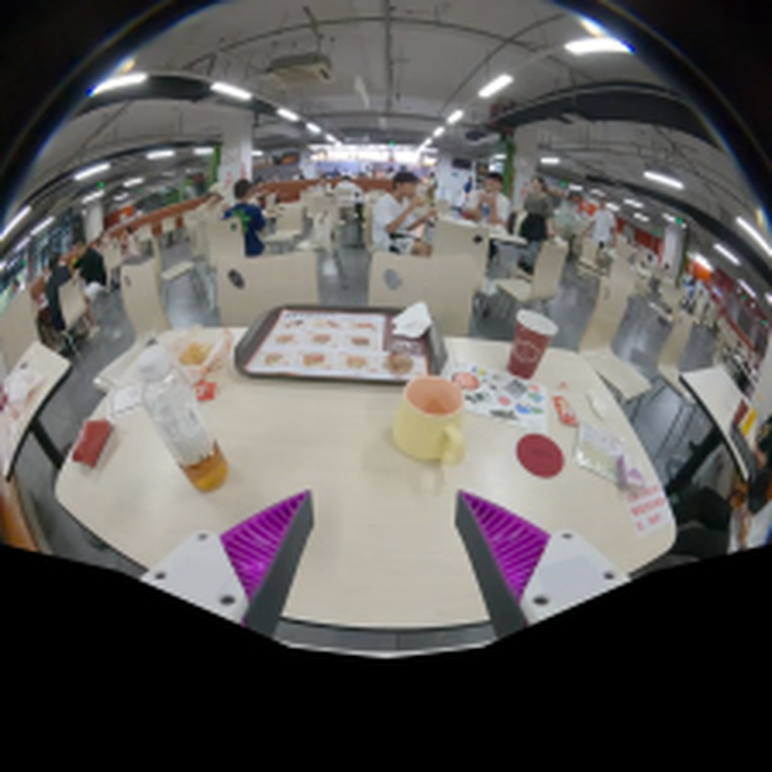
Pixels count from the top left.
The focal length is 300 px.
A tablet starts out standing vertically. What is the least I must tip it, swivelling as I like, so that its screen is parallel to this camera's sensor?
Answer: 40°
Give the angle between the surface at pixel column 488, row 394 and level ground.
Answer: 1°
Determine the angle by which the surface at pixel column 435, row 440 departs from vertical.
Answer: 5°
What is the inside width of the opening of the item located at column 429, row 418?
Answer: 8 cm
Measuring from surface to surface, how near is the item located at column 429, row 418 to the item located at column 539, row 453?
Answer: 11 cm
